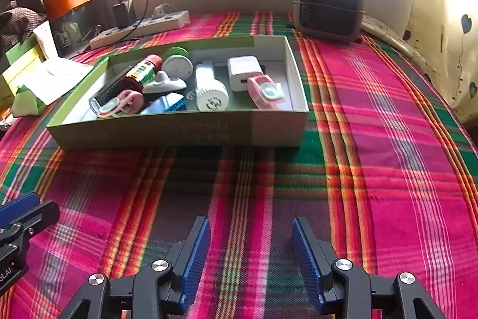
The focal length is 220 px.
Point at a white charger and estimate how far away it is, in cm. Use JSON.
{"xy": [242, 70], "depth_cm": 19.8}
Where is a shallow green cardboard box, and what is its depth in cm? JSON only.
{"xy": [178, 135], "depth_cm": 15.9}
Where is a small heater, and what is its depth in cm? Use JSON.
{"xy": [330, 9], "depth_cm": 27.1}
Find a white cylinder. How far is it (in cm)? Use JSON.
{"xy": [209, 90], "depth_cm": 17.1}
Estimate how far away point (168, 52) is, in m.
0.22
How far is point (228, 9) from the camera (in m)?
0.48
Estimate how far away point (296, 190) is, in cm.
14.4
